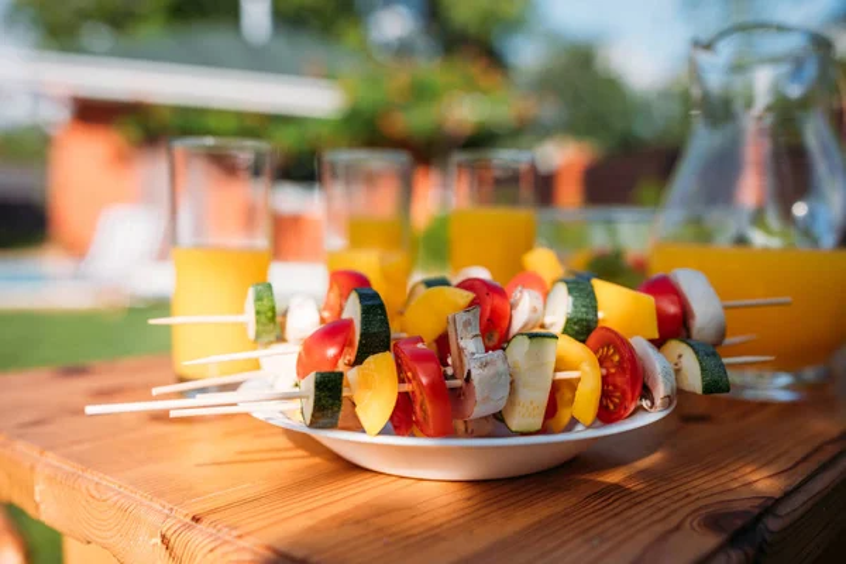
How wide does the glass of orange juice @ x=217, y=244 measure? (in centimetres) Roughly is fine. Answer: Roughly 6 cm
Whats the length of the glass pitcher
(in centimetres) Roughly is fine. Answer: Roughly 26 cm
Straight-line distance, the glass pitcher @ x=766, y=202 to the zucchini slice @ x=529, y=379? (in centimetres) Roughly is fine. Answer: Roughly 35 cm
